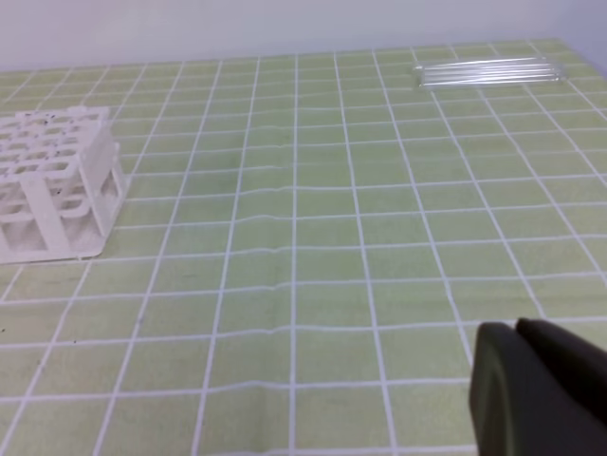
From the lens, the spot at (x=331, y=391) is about 0.293m away.
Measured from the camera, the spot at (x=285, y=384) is 0.299m away.
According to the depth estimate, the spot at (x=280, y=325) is 0.334m from the camera.
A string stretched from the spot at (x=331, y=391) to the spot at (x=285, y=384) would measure 0.024m.
